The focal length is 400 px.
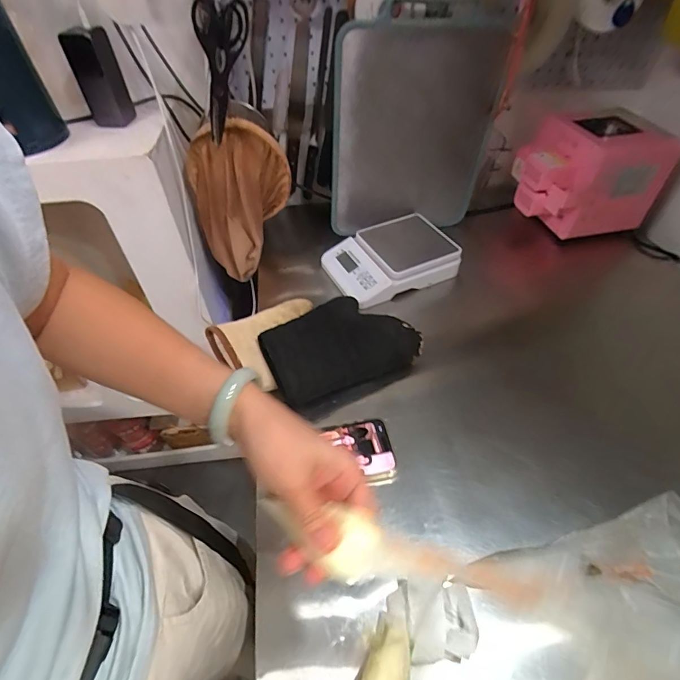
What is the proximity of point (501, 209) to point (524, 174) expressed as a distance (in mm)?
106

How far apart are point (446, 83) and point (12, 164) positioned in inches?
25.24

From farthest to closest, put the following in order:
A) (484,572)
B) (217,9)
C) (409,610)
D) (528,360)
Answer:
1. (528,360)
2. (217,9)
3. (409,610)
4. (484,572)

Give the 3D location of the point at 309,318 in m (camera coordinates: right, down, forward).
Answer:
(-0.045, -0.032, 0.603)

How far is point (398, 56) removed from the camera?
0.62 metres

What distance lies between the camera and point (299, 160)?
3.037 feet

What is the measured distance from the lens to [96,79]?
0.65 metres

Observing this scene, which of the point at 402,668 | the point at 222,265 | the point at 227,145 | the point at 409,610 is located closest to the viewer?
the point at 402,668

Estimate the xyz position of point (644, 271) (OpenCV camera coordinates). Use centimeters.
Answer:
(58.1, -13.0, 77.1)

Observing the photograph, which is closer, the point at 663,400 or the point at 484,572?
the point at 484,572

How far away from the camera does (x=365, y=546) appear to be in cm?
25.2

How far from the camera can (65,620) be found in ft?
0.73

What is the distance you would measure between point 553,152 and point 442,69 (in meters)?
0.28

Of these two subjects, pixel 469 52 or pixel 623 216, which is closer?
pixel 469 52

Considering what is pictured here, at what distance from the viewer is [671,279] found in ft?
2.44

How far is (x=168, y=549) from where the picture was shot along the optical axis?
1.142 ft

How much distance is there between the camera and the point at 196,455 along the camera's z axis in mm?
1294

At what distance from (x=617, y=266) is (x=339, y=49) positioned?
0.65 metres

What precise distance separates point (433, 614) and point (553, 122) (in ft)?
2.71

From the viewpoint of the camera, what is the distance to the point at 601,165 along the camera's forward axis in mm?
688

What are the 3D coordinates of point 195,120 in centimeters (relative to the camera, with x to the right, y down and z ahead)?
(-29.4, -44.8, 82.2)

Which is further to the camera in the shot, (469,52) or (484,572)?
(469,52)

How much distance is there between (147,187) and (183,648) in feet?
2.05
